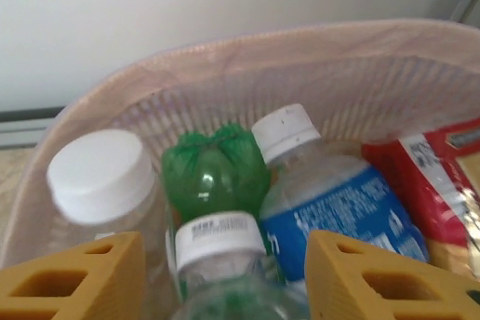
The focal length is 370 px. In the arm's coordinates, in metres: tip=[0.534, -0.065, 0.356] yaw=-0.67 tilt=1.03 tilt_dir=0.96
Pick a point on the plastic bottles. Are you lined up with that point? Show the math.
Plastic bottles: at (337, 206)
Going straight down, the gripper lands at: (240, 283)
Error right in the image ≈ 0.042 m
Error up in the image ≈ 0.029 m
Image right, in the arm's axes = (cos(yaw), sin(yaw)) = (cos(-0.67), sin(-0.67)) = (0.784, -0.621)
Image up, in the arm's axes = (-sin(yaw), cos(yaw)) = (0.621, 0.784)
Move = error right × image right + error up × image up = 0.042 × (0.784, -0.621) + 0.029 × (0.621, 0.784) = (0.051, -0.003) m
Goal = tip + move = (0.534, -0.065) + (0.051, -0.003) = (0.585, -0.068) m
Distance to move = √(0.051² + (-0.003)²) = 0.051 m
Lined up (within 0.02 m)? 0.051 ≥ 0.02, so no
